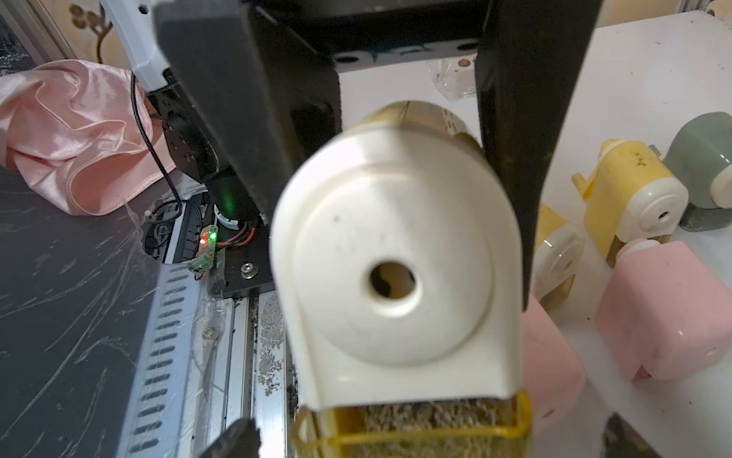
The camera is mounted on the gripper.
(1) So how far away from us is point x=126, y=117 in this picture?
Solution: Depth: 51.5 centimeters.
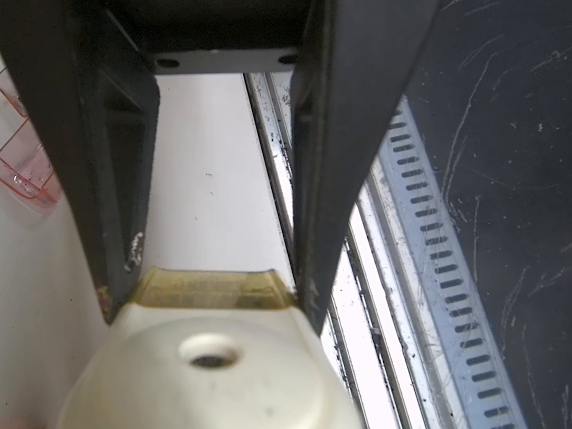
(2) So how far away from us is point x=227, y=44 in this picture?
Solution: Depth: 10.9 centimeters.
